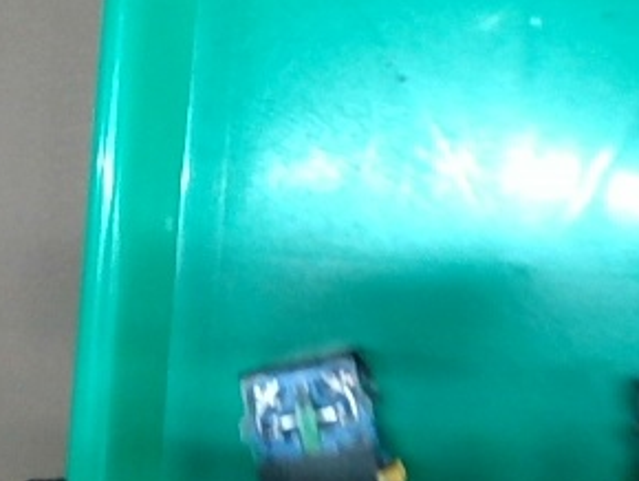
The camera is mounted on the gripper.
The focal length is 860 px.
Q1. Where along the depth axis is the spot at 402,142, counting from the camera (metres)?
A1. 0.260 m

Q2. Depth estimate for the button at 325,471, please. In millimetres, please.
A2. 231 mm

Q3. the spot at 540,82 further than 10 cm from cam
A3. Yes

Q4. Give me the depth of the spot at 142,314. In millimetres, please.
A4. 261 mm

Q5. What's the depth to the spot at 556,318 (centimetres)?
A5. 25.3 cm

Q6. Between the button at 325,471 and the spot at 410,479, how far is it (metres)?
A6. 0.040 m

